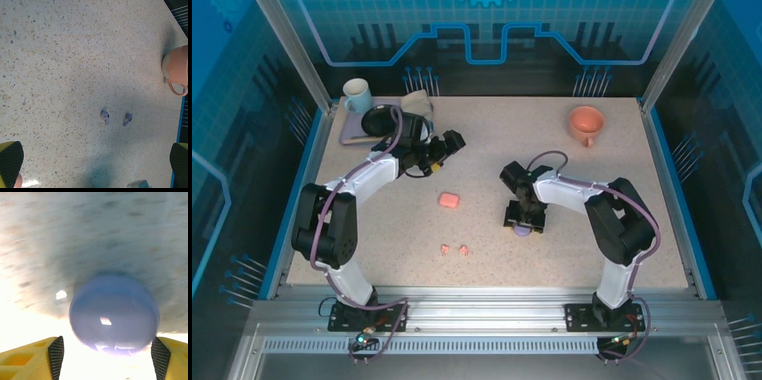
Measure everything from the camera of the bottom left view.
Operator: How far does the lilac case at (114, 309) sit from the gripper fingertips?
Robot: 2.6cm away.
